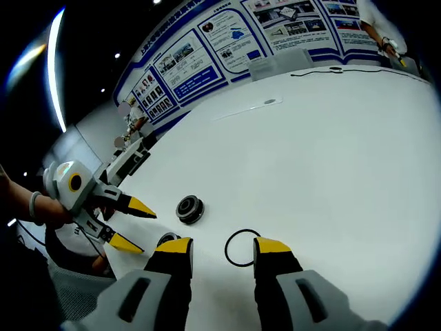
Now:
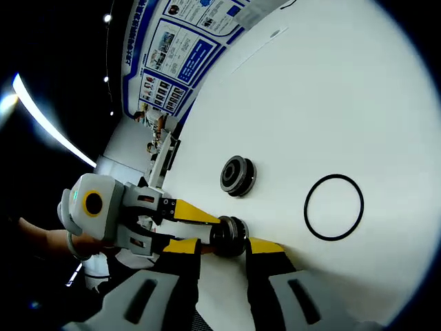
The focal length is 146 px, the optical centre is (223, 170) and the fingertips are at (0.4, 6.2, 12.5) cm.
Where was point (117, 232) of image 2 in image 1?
[80, 211]
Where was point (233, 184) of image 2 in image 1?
[185, 214]
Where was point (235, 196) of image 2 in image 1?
[184, 222]
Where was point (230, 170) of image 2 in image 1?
[186, 204]
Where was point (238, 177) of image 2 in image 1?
[190, 211]
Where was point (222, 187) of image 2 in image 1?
[177, 213]
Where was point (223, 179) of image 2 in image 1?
[179, 208]
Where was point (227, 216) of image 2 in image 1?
[174, 234]
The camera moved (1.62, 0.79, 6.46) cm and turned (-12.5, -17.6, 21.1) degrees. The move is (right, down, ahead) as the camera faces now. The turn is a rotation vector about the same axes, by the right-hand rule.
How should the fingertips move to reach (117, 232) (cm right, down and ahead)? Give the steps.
In image 1: (80, 211)
Lens distortion: too large to triangulate
Depth ≈ 13.3 cm
Right of the camera ≈ -13.0 cm
Down from the camera ≈ 7.7 cm
Offset = (right, down, depth) − fingertips = (-13.0, 7.7, 13.3) − (0.4, 6.2, 12.5) = (-13.4, 1.5, 0.8) cm
If I closed now, would that point be between the fingertips? no
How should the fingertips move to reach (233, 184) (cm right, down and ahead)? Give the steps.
In image 1: (185, 214)
Lens distortion: too large to triangulate
Depth ≈ 14.2 cm
Right of the camera = (x − centre x) × depth / focal length = (233 − 223) × 14.2 / 146 = 1.0 cm
Down from the camera = (y − centre y) × depth / focal length = (184 − 170) × 14.2 / 146 = 1.4 cm
Offset = (right, down, depth) − fingertips = (1.0, 1.4, 14.2) − (0.4, 6.2, 12.5) = (0.6, -4.8, 1.7) cm
If I closed now, would that point be between the fingertips? no
